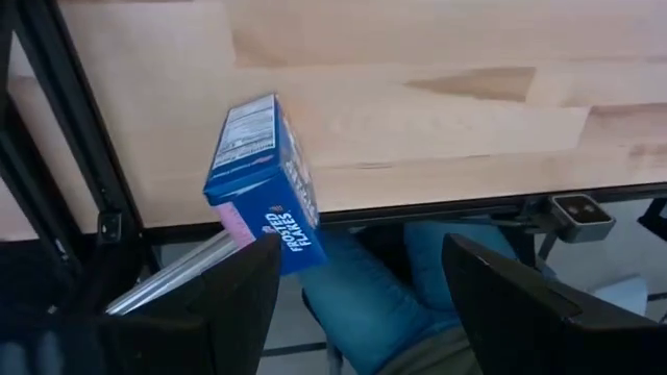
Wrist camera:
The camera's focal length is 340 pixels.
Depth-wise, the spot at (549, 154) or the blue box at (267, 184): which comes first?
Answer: the blue box at (267, 184)
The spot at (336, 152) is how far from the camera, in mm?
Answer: 306 mm
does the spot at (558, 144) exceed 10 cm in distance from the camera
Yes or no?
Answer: yes
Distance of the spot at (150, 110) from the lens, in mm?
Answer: 264 mm
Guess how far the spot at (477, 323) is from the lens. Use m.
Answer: 0.084 m
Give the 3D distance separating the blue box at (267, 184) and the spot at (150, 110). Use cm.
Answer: 15.7 cm
